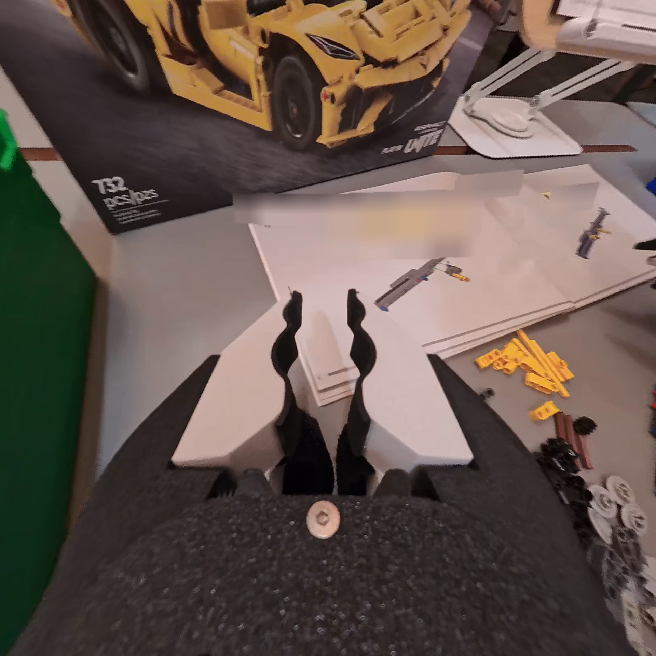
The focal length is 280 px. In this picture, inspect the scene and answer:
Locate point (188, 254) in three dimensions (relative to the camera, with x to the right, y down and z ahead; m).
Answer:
(-0.115, -0.061, 0.227)

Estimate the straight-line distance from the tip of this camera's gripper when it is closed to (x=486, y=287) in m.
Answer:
0.184

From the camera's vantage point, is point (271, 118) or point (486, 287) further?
point (486, 287)

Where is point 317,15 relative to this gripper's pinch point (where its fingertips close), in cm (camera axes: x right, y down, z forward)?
(-0.7, -19.4, 3.1)

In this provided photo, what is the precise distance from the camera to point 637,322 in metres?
0.279

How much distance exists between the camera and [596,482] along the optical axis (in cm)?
19.3

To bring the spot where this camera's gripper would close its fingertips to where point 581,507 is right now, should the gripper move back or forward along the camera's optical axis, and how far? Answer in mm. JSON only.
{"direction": "forward", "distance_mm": 24}

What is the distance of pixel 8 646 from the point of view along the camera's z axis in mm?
96

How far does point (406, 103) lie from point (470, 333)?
239 millimetres

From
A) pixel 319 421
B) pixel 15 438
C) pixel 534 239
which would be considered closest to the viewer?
pixel 15 438

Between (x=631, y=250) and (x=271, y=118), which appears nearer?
(x=271, y=118)

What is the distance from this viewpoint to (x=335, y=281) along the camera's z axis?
0.781 feet

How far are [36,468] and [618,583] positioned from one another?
30.1 centimetres

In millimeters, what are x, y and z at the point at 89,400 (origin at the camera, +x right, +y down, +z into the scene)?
(-144, 44, 166)

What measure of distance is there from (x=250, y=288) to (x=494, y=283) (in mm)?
226

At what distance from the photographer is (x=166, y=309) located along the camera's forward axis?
0.201m

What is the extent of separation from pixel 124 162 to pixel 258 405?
0.698 ft

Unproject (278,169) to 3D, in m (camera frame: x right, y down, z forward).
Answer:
(-0.046, -0.148, 0.257)

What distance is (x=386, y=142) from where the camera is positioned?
0.998ft

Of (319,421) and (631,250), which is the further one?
(631,250)

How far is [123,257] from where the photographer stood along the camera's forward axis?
21.6 centimetres

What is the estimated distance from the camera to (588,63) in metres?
3.062

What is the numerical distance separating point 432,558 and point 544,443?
0.705 ft

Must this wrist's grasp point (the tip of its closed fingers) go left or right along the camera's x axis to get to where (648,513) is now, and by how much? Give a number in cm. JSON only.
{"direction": "right", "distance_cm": 21.9}

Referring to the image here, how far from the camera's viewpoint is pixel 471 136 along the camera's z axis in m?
0.407

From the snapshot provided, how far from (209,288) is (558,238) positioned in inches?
15.03

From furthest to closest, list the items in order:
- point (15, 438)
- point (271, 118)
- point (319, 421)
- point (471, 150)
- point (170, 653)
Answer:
point (471, 150), point (271, 118), point (319, 421), point (15, 438), point (170, 653)
